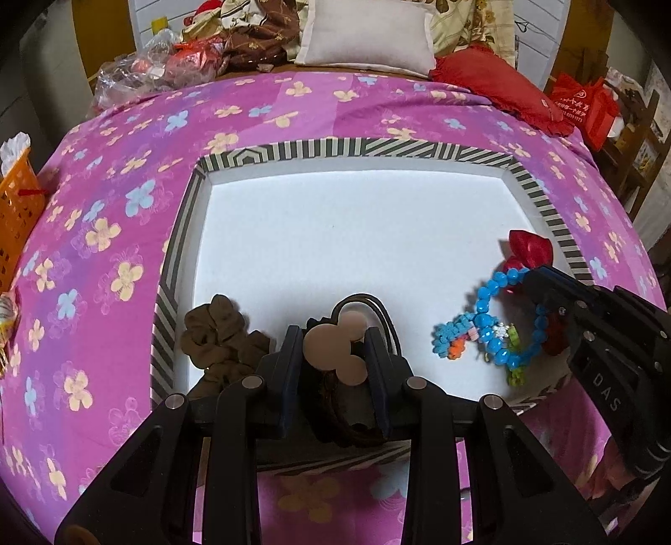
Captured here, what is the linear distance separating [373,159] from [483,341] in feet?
0.591

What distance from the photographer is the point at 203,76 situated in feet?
1.502

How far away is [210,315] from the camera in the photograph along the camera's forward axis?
5.47 inches

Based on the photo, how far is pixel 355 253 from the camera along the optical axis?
7.31 inches

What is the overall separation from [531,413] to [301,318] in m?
0.184

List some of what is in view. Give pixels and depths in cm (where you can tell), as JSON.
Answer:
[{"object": "pink floral bedspread", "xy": [105, 218]}, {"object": "striped-rim tray", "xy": [352, 149], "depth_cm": 21.1}, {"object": "hair tie", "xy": [336, 352]}, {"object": "brown scrunchie", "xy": [218, 336], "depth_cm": 13.3}]

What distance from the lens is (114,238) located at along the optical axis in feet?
0.621

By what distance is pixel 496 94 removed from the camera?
0.411 m

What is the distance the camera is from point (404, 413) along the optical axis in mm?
68

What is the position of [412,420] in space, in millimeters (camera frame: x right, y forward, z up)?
(24, 65, -43)

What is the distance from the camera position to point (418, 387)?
0.241ft

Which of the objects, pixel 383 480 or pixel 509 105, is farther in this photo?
pixel 509 105

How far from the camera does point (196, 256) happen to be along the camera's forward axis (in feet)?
0.581

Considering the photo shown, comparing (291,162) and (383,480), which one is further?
(291,162)

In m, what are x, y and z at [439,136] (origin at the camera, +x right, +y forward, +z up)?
(0.145, 0.292, 0.185)

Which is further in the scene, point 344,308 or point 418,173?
point 418,173

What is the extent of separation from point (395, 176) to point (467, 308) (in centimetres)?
13.9

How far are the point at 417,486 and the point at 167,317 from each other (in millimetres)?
146
